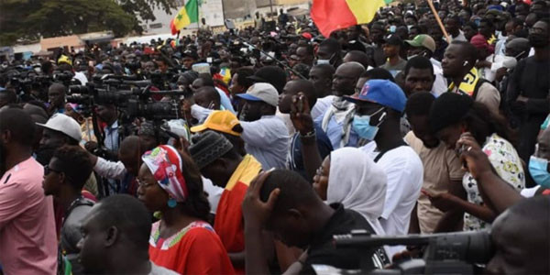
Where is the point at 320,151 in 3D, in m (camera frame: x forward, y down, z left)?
(5.15, 0.10, -0.31)

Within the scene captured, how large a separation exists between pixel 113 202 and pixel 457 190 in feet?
6.75

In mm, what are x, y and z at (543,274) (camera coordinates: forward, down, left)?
(1919, 347, -679)

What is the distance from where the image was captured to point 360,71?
21.3ft

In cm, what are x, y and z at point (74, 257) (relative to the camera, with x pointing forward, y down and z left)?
(355, 56, 94)

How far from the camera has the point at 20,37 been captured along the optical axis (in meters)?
46.8

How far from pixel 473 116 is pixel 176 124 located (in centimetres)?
201

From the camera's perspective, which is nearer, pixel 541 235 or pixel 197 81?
pixel 541 235

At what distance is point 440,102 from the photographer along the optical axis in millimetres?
4031

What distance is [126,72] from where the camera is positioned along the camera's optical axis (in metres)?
14.0

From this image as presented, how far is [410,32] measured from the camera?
12172 millimetres

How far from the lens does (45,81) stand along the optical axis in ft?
32.8

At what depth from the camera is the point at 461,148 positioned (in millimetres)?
3211

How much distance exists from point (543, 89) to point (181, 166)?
164 inches

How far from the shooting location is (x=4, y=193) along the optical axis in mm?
4309

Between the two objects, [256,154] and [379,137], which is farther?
[256,154]

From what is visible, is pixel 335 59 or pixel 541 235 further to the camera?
pixel 335 59

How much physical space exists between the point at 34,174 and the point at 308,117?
165 centimetres

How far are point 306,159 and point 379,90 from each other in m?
0.61

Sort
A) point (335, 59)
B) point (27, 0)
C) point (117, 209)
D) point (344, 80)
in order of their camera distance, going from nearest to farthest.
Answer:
1. point (117, 209)
2. point (344, 80)
3. point (335, 59)
4. point (27, 0)

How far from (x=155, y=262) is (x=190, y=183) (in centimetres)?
41

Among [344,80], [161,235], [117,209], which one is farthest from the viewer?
[344,80]

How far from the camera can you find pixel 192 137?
14.5ft
